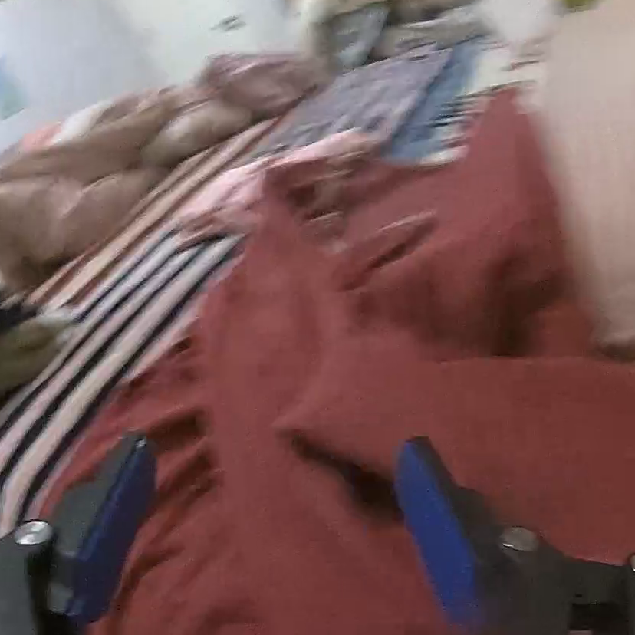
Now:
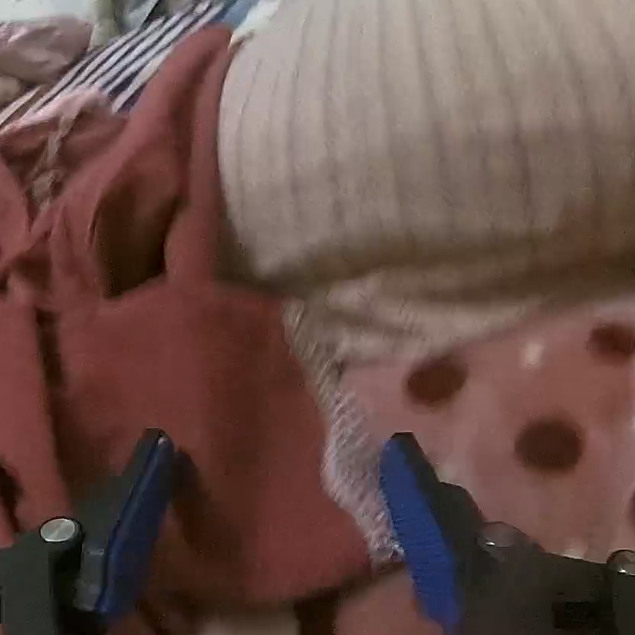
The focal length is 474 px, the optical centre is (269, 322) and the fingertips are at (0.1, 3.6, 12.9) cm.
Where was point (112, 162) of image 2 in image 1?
[464, 226]
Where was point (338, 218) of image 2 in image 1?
out of view
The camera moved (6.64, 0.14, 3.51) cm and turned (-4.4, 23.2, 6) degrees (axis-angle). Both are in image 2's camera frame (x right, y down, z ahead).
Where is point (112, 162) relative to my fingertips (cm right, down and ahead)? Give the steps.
Same point in image 1: (464, 226)
Lens distortion: too large to triangulate
Estimated depth ≈ 16.4 cm
Right of the camera ≈ -5.9 cm
Down from the camera ≈ -6.0 cm
From the fingertips = (right, down, depth) − fingertips = (-5.9, -6.0, 16.4) − (0.1, 3.6, 12.9) = (-6.0, -9.6, 3.5) cm
Would closing now pinch that exact spot? no
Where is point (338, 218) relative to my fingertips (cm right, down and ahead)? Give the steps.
Same point in image 1: out of view, so can't triangulate
Estimated depth ≈ 14.1 cm
Right of the camera = (x − centre x) × depth ÷ focal length = (338 − 269) × 14.1 ÷ 474 = 2.1 cm
Down from the camera = (y − centre y) × depth ÷ focal length = (218 − 322) × 14.1 ÷ 474 = -3.1 cm
From the fingertips = (right, down, depth) − fingertips = (2.1, -3.1, 14.1) − (0.1, 3.6, 12.9) = (2.0, -6.7, 1.2) cm
Would closing now pinch that exact spot? no
